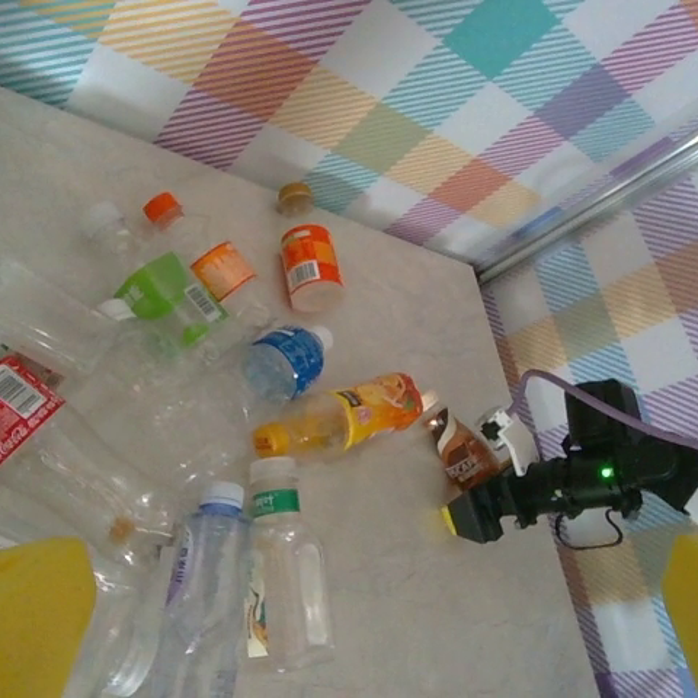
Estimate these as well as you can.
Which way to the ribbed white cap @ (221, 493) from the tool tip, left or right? left
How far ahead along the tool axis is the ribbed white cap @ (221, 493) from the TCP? 28.1 centimetres
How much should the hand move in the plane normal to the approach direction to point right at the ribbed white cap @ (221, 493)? left 11.7 centimetres / down 22.1 centimetres
